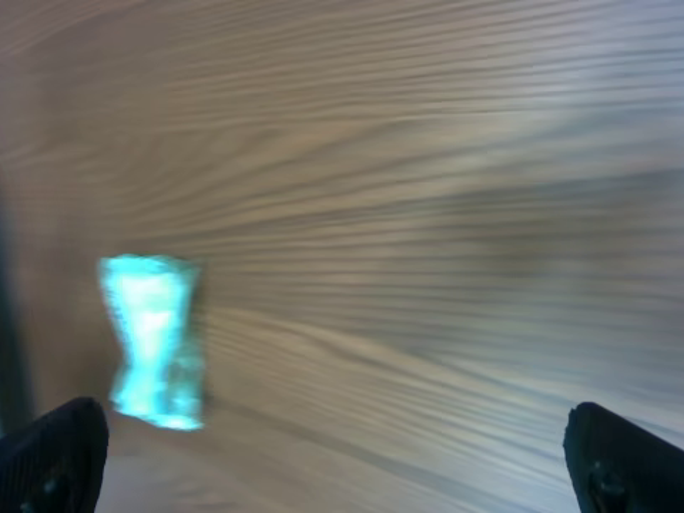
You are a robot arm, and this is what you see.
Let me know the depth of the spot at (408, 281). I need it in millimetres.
247

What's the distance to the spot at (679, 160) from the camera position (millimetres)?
174

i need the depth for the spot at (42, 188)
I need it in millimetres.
444

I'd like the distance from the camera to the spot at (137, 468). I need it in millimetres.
442

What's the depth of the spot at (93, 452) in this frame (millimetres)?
86

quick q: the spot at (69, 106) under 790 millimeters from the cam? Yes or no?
Yes.

